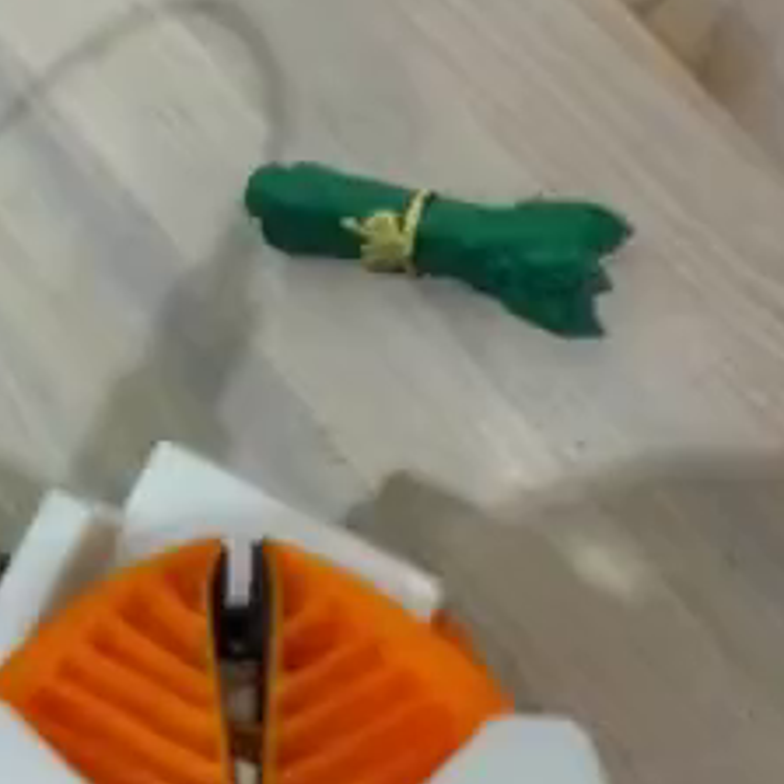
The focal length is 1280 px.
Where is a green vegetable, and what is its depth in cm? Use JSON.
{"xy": [435, 232], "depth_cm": 34.4}
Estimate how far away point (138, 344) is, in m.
0.396
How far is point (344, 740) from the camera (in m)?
0.139
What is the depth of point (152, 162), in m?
0.393
